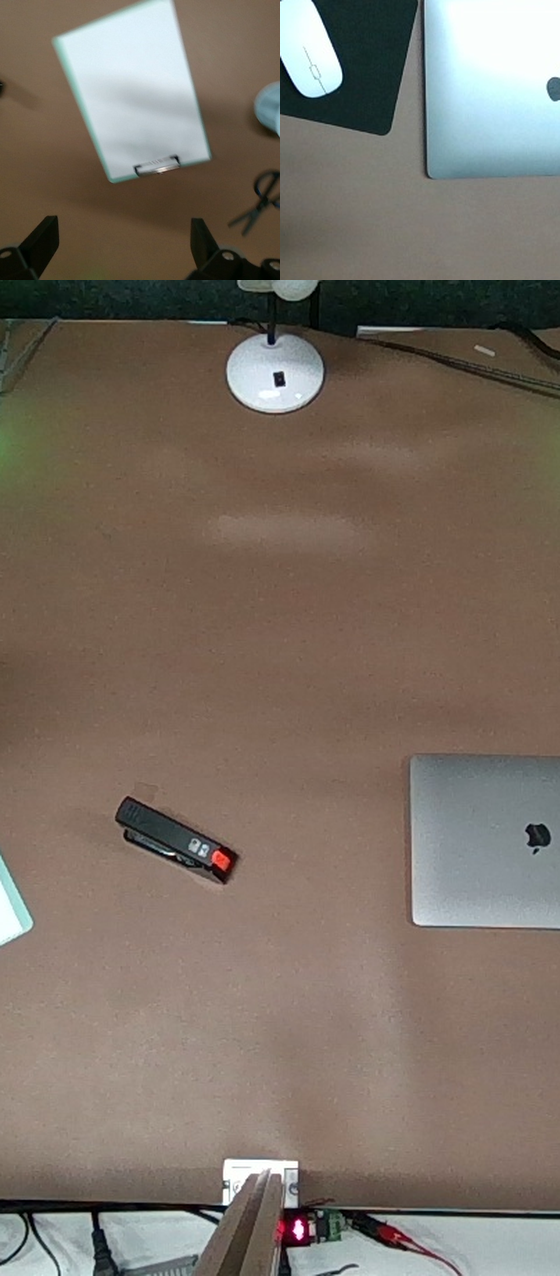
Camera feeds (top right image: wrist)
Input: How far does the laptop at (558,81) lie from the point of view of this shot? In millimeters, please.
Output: It's roughly 569 mm from the lens.
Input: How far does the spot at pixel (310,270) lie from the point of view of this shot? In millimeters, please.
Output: It's roughly 590 mm from the lens.
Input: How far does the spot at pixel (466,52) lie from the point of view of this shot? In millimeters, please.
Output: It's roughly 557 mm from the lens.
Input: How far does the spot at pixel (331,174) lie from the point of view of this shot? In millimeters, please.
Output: It's roughly 574 mm from the lens.
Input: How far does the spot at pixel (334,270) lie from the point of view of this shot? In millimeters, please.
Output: It's roughly 592 mm from the lens.
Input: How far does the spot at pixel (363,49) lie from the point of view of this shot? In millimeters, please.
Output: It's roughly 555 mm from the lens.
